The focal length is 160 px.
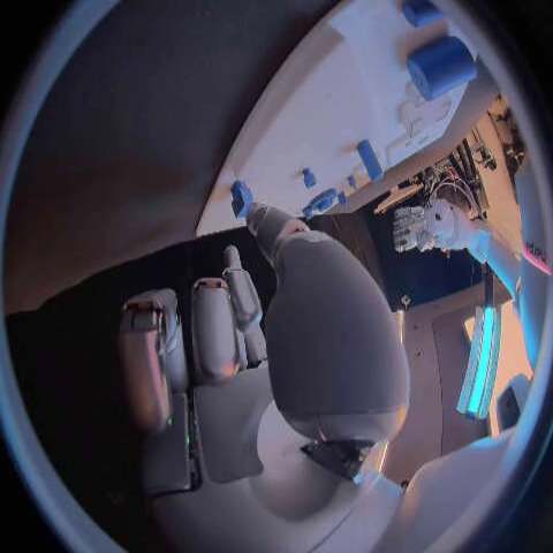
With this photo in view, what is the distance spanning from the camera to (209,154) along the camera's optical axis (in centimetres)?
9.7

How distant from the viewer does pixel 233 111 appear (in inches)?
2.90

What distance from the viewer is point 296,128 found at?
86mm

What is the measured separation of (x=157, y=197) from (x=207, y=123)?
68mm

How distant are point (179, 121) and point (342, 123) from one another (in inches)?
4.52

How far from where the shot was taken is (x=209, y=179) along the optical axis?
0.122 meters

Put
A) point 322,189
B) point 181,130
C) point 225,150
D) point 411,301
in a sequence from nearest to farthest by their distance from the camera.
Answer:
point 181,130
point 225,150
point 322,189
point 411,301

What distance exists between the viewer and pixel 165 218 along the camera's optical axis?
0.134m

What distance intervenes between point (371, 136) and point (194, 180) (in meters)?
0.179

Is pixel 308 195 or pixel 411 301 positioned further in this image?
pixel 411 301

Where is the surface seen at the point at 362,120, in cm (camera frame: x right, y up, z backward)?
(7.5, 10.5, -9.2)

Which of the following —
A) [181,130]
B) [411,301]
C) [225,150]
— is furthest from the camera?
[411,301]

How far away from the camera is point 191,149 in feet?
0.277

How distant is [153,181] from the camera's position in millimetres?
87

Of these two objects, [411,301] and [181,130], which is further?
[411,301]

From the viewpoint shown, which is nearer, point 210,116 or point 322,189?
point 210,116

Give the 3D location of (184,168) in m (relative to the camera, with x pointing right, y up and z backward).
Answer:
(-0.066, 0.065, -0.096)

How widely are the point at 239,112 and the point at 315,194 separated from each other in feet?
0.700

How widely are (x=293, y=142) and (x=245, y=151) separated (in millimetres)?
35

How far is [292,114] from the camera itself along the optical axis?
0.073 metres

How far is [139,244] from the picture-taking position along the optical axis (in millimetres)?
142

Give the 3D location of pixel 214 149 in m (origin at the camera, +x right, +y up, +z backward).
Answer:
(-0.042, 0.075, -0.095)

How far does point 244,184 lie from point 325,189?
0.190 m
